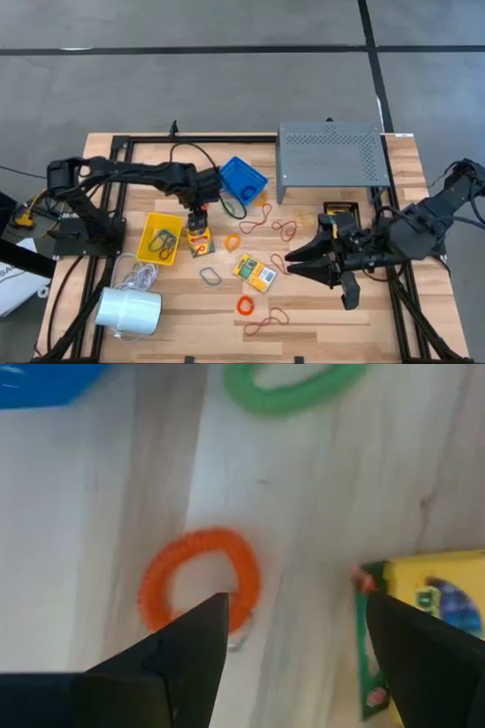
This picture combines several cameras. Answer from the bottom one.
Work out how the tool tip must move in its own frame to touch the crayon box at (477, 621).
73 mm to the right, 18 mm down, 18 mm forward
